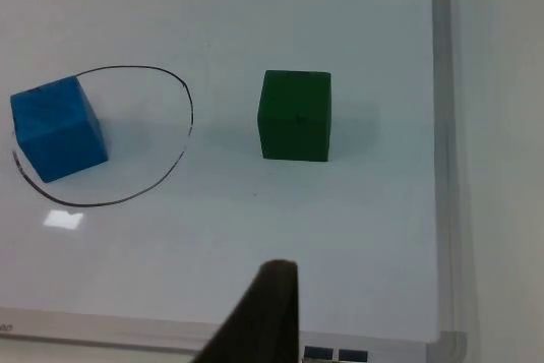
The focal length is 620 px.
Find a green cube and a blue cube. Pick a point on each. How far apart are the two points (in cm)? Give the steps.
Green cube: at (296, 116), depth ~ 42.5 cm
Blue cube: at (57, 128), depth ~ 42.8 cm
Offset in the image plane ~ 16.4 cm
Depth offset = 42.8 - 42.5 = 0.3 cm
Straight-line distance = sqrt(offset in the image plane**2 + depth offset**2) = sqrt(16.4**2 + 0.3**2) = 16.4 cm
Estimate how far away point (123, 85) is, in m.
0.525
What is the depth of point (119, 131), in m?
0.493
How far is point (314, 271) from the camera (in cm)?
40.7
